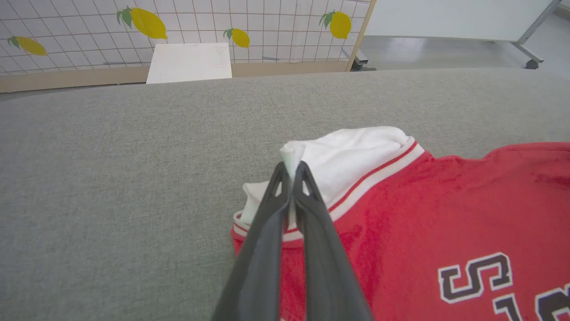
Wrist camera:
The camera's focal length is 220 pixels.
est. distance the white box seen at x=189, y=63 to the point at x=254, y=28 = 23 cm
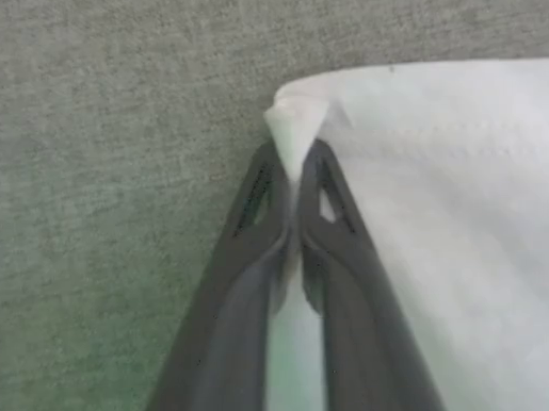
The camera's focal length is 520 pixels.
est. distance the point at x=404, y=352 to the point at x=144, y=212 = 5 cm
